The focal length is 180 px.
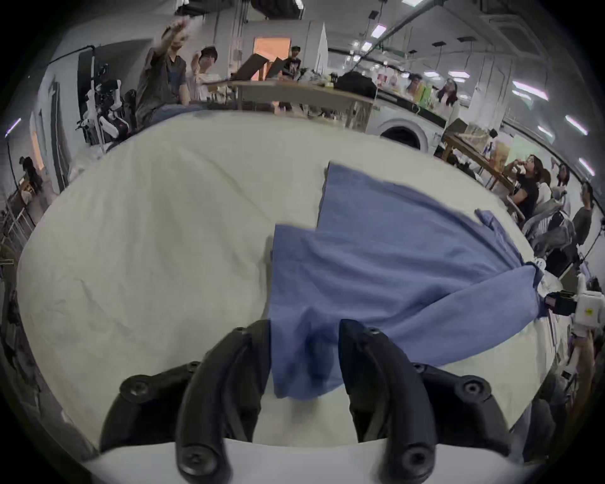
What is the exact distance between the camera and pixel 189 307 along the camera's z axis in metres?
0.132

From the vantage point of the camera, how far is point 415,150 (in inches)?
31.02

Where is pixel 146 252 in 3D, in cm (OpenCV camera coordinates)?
(-17.7, 1.1, 15.3)

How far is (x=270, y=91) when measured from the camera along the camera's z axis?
33.30 inches

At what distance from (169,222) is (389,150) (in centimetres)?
71.4

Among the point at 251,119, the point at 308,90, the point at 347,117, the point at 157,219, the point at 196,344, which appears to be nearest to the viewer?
the point at 196,344

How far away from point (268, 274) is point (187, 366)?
113 millimetres

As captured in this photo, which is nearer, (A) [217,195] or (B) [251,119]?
(A) [217,195]

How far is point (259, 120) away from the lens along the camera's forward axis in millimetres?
580

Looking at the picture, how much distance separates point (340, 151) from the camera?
423 mm

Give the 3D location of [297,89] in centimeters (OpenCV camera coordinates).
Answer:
(-3.1, -88.5, 79.1)

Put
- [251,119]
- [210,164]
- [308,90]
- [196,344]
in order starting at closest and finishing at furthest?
[196,344], [210,164], [251,119], [308,90]

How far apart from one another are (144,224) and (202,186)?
4.06 inches

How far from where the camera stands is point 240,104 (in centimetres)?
94.9

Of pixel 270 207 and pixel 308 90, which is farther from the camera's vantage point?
pixel 308 90

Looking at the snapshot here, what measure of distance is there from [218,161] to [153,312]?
11.03 inches

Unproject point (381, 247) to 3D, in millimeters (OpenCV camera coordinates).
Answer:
(93, 6, 199)

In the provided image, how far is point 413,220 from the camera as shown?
24.0 centimetres

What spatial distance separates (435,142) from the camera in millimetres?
950

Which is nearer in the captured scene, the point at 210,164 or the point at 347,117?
the point at 210,164

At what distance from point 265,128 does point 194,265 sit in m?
0.510

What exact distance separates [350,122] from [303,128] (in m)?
0.726

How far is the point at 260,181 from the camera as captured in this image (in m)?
0.263
